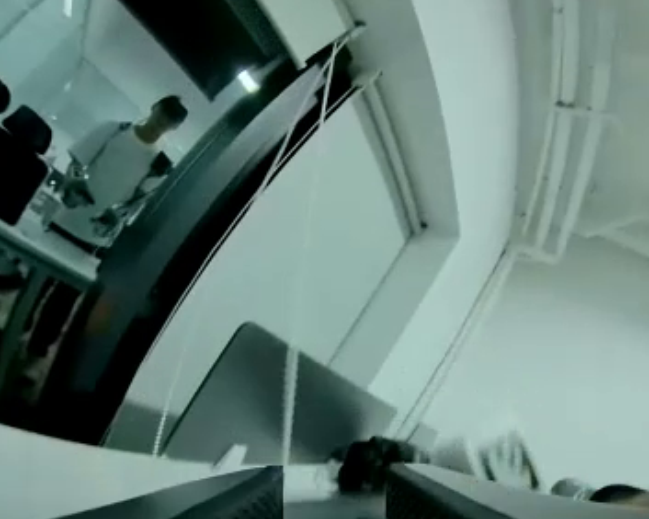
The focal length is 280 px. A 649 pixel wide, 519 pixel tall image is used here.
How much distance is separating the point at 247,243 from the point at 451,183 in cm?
74.0

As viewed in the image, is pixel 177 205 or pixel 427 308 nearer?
pixel 177 205

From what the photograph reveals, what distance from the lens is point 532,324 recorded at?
1827 millimetres

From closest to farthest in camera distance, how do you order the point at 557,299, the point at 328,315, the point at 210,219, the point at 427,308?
the point at 210,219, the point at 328,315, the point at 427,308, the point at 557,299

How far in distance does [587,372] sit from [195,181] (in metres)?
2.54

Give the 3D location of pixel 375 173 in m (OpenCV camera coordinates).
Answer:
(0.175, -0.300, 0.973)

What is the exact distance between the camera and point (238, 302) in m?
0.71

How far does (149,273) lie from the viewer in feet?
1.85

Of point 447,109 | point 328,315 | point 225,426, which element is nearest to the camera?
point 225,426

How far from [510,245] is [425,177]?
5.388 ft

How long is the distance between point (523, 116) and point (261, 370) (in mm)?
2025

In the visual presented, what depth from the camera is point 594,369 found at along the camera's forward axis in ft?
4.70

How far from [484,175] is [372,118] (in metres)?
0.67

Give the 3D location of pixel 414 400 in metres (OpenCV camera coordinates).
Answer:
(0.620, 0.937, 1.662)

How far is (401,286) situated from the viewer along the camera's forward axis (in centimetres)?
115.2

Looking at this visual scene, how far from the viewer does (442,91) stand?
0.74 metres

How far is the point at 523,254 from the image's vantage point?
7.060 ft

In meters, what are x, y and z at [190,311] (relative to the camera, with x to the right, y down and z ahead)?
(-0.317, 0.112, 0.614)

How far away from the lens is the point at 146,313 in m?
0.58

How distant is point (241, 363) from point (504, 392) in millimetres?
2078

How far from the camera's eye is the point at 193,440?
327mm

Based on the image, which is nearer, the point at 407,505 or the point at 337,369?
the point at 407,505

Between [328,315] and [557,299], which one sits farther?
[557,299]
